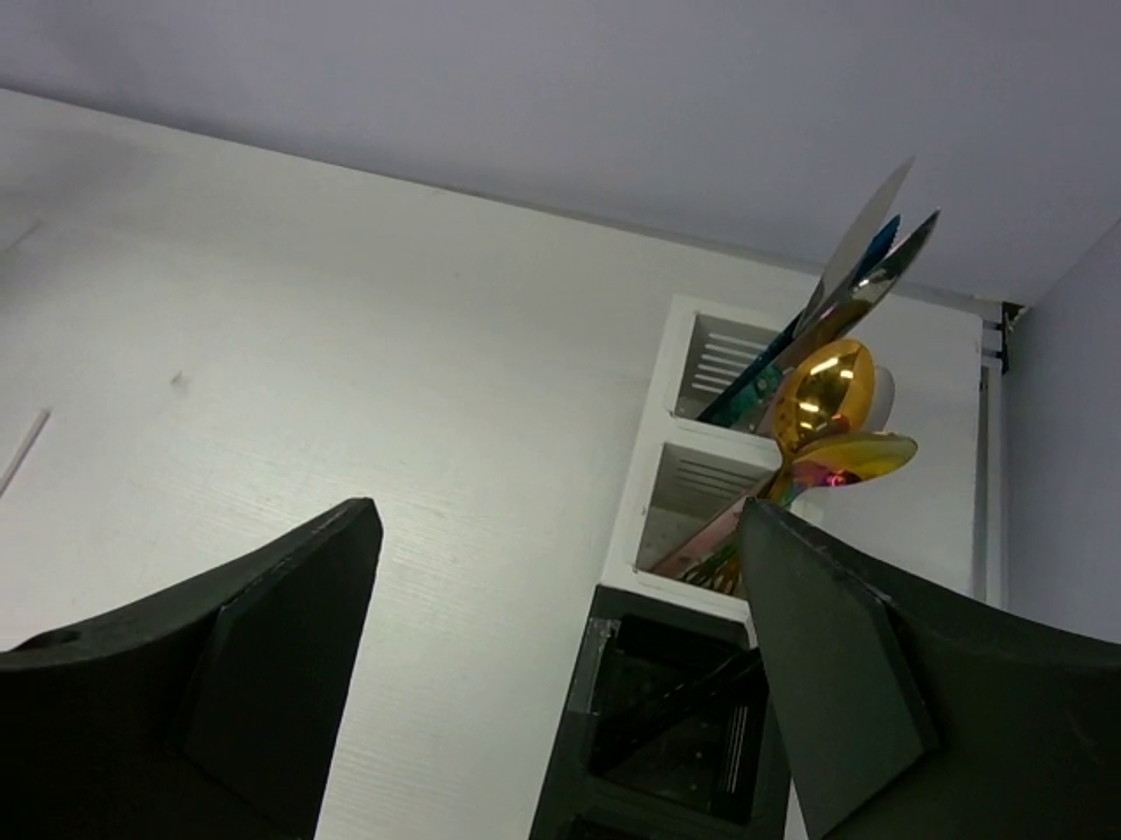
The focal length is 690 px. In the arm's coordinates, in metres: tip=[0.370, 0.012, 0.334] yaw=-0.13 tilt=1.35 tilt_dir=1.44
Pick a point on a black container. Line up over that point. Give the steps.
Black container: at (578, 700)
Where the gripper would land: (557, 696)
Error right in the picture ≈ 0.010 m
Error up in the picture ≈ -0.017 m
Picture right, in the arm's axes = (cos(yaw), sin(yaw)) = (cos(-0.13), sin(-0.13)) = (0.992, -0.130)
Picture up, in the arm's axes = (-sin(yaw), cos(yaw)) = (0.130, 0.992)
Move = error right * picture right + error up * picture up = 0.010 * (0.992, -0.130) + (-0.017) * (0.130, 0.992) = (0.008, -0.018) m
Goal = tip + move = (0.370, 0.012) + (0.008, -0.018) = (0.378, -0.006) m
Length of the move = sqrt(0.008^2 + (-0.018)^2) = 0.01970 m
Lined up already (within 0.02 m)? 0.01970 < 0.02, so yes
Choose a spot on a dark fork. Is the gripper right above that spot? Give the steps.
Dark fork: at (703, 692)
Where the gripper would land: (557, 696)
Error right in the picture ≈ 0.074 m
Error up in the picture ≈ -0.010 m
Picture right, in the arm's axes = (cos(yaw), sin(yaw)) = (cos(-0.13), sin(-0.13)) = (0.992, -0.130)
Picture up, in the arm's axes = (-sin(yaw), cos(yaw)) = (0.130, 0.992)
Move = error right * picture right + error up * picture up = 0.074 * (0.992, -0.130) + (-0.010) * (0.130, 0.992) = (0.072, -0.020) m
Goal = tip + move = (0.370, 0.012) + (0.072, -0.020) = (0.442, -0.008) m
Length of the move = sqrt(0.072^2 + (-0.020)^2) = 0.075 m
Lined up (within 0.02 m)? 0.075 >= 0.02, so no
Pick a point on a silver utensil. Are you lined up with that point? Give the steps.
Silver utensil: at (867, 237)
Where the gripper would land: (557, 696)
Error right in the picture ≈ 0.166 m
Error up in the picture ≈ 0.208 m
Picture right, in the arm's axes = (cos(yaw), sin(yaw)) = (cos(-0.13), sin(-0.13)) = (0.992, -0.130)
Picture up, in the arm's axes = (-sin(yaw), cos(yaw)) = (0.130, 0.992)
Move = error right * picture right + error up * picture up = 0.166 * (0.992, -0.130) + 0.208 * (0.130, 0.992) = (0.192, 0.185) m
Goal = tip + move = (0.370, 0.012) + (0.192, 0.185) = (0.562, 0.197) m
Length of the move = sqrt(0.192^2 + 0.185^2) = 0.267 m
Lined up (within 0.02 m)? 0.267 >= 0.02, so no
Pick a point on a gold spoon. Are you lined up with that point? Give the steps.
Gold spoon: at (824, 394)
Where the gripper would land: (557, 696)
Error right in the picture ≈ 0.137 m
Error up in the picture ≈ 0.127 m
Picture right, in the arm's axes = (cos(yaw), sin(yaw)) = (cos(-0.13), sin(-0.13)) = (0.992, -0.130)
Picture up, in the arm's axes = (-sin(yaw), cos(yaw)) = (0.130, 0.992)
Move = error right * picture right + error up * picture up = 0.137 * (0.992, -0.130) + 0.127 * (0.130, 0.992) = (0.152, 0.108) m
Goal = tip + move = (0.370, 0.012) + (0.152, 0.108) = (0.522, 0.120) m
Length of the move = sqrt(0.152^2 + 0.108^2) = 0.186 m
Lined up (within 0.02 m)? 0.186 >= 0.02, so no
